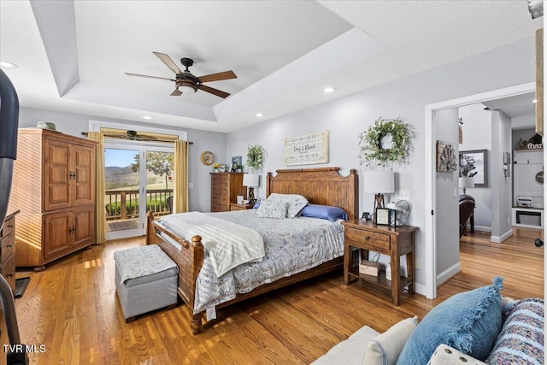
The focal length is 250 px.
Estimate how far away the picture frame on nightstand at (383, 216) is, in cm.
291.2
